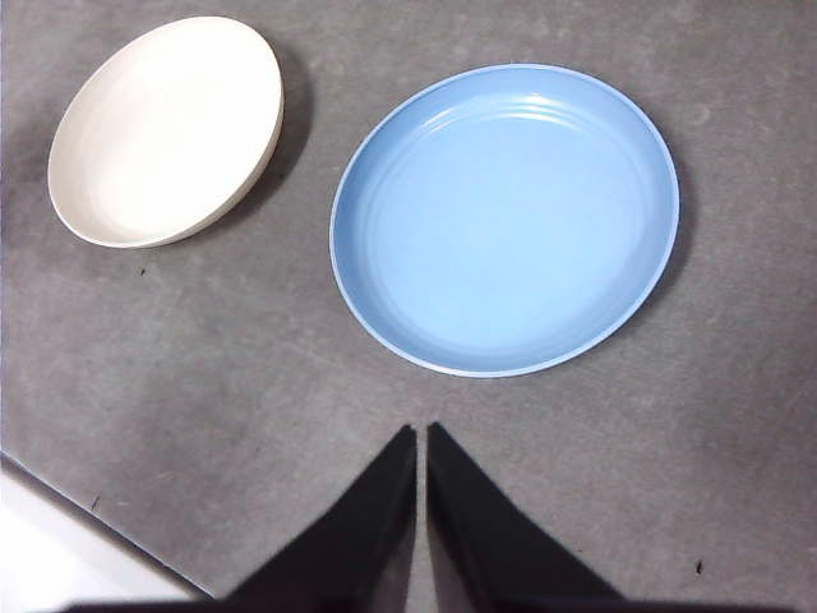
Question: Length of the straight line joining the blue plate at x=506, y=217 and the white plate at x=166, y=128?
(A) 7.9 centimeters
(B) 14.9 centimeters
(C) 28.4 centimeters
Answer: C

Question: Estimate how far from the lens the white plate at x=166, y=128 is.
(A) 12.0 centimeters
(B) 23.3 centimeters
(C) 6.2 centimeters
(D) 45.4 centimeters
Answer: D

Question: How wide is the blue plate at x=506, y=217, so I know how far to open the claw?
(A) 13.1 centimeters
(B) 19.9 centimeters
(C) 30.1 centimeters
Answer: B

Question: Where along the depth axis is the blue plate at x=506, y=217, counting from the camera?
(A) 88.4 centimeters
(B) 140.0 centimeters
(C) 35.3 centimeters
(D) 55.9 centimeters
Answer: C

